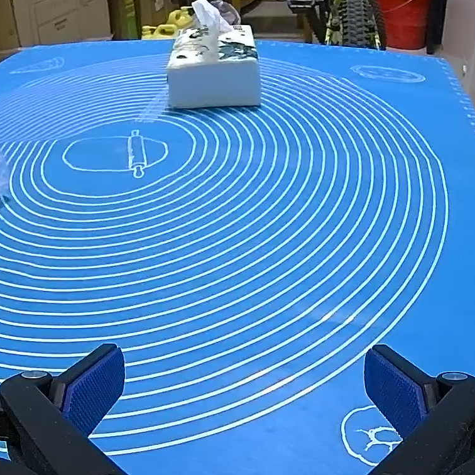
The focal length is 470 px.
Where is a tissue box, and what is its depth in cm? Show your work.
Location: (202, 79)
Endpoints: (166, 68), (258, 65)
Size in the image = √((258 - 166)² + (68 - 65)²) = 92 px
Physical size ≈ 8.7 cm
Distance = focal length × physical size / size in the image = 470 × 8.7 / 92 = 44.4 cm
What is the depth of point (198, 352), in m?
0.234
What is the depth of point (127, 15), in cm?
138.8
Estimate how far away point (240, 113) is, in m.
0.443
